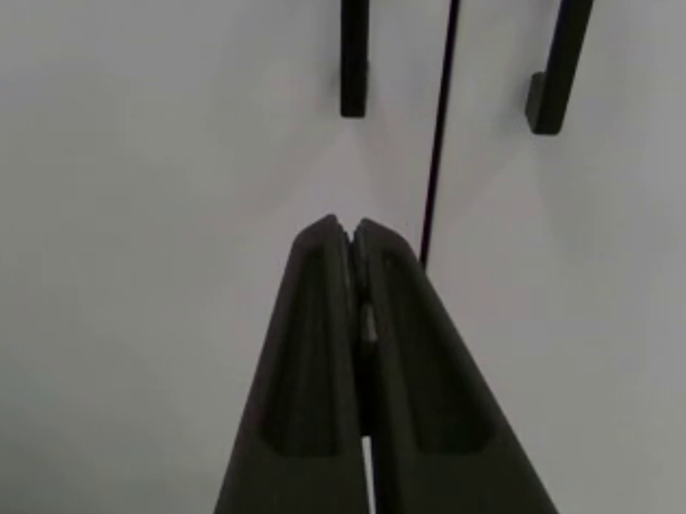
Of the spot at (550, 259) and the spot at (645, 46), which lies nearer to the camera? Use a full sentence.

Of the spot at (550, 259) and the spot at (645, 46), the one in front from the camera's view is the spot at (645, 46).

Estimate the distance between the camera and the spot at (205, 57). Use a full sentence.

The spot at (205, 57) has a depth from the camera of 11.9 inches.

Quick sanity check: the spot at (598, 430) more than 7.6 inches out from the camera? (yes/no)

yes

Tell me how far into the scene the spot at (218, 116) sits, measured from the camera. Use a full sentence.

From the viewpoint of this photo, the spot at (218, 116) is 12.6 inches away.

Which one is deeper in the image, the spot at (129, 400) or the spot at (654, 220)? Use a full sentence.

Of the spot at (654, 220) and the spot at (129, 400), the one farther from the camera is the spot at (129, 400).

